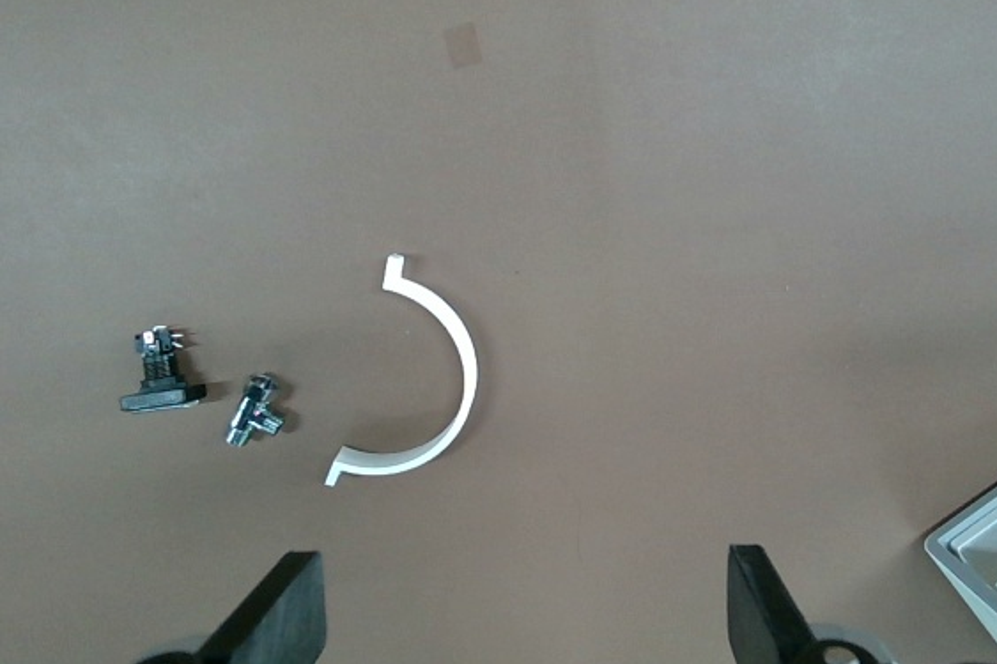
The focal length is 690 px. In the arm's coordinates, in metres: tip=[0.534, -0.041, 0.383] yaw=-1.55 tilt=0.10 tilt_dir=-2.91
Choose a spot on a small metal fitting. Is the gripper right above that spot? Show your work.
Small metal fitting: pixel (254, 413)
Where the gripper would land: (548, 291)
Error right in the image ≈ -0.236 m
Error up in the image ≈ -0.089 m
Image right, in the arm's axes = (cos(yaw), sin(yaw)) = (cos(-1.55), sin(-1.55)) = (0.021, -1.000)
Image up, in the arm's axes = (-sin(yaw), cos(yaw)) = (1.000, 0.021)
Move = error right × image right + error up × image up = -0.236 × (0.021, -1.000) + (-0.089) × (1.000, 0.021) = (-0.094, 0.234) m
Target = tip + move = (0.534, -0.041) + (-0.094, 0.234) = (0.440, 0.193) m
Length of the move = √((-0.094)² + 0.234²) = 0.252 m
Lined up (within 0.02 m)? 0.252 ≥ 0.02, so no
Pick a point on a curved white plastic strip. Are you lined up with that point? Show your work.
Curved white plastic strip: pixel (351, 461)
Where the gripper would land: (548, 291)
Error right in the image ≈ -0.163 m
Error up in the image ≈ -0.132 m
Image right, in the arm's axes = (cos(yaw), sin(yaw)) = (cos(-1.55), sin(-1.55)) = (0.021, -1.000)
Image up, in the arm's axes = (-sin(yaw), cos(yaw)) = (1.000, 0.021)
Move = error right × image right + error up × image up = -0.163 × (0.021, -1.000) + (-0.132) × (1.000, 0.021) = (-0.135, 0.160) m
Target = tip + move = (0.534, -0.041) + (-0.135, 0.160) = (0.399, 0.119) m
Length of the move = √((-0.135)² + 0.160²) = 0.209 m
Lined up (within 0.02 m)? 0.209 ≥ 0.02, so no
